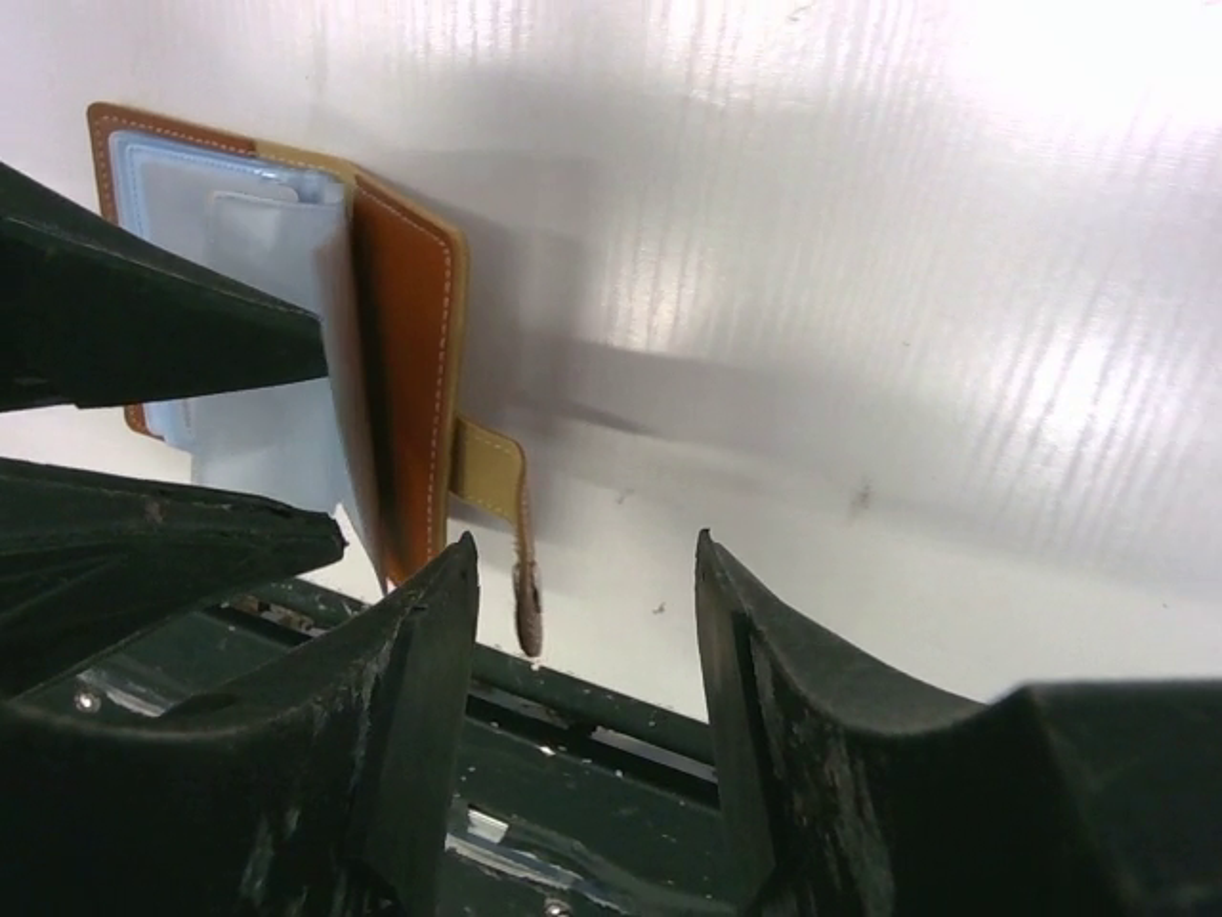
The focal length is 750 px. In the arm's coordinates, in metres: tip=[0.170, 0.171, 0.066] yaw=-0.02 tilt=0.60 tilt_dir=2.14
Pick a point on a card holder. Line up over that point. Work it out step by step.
Card holder: at (298, 224)
Going straight down, the gripper lands at: (667, 462)
Error right in the image ≈ -0.085 m
Error up in the image ≈ 0.061 m
Image right, in the arm's axes = (cos(yaw), sin(yaw)) = (cos(-0.02), sin(-0.02)) = (1.000, -0.020)
Image up, in the arm's axes = (-sin(yaw), cos(yaw)) = (0.020, 1.000)
Move = error right × image right + error up × image up = -0.085 × (1.000, -0.020) + 0.061 × (0.020, 1.000) = (-0.084, 0.063) m
Target = tip + move = (0.170, 0.171) + (-0.084, 0.063) = (0.086, 0.234) m
Length of the move = √((-0.084)² + 0.063²) = 0.105 m
Lined up before the move (within 0.02 m)? 0.105 ≥ 0.02, so no
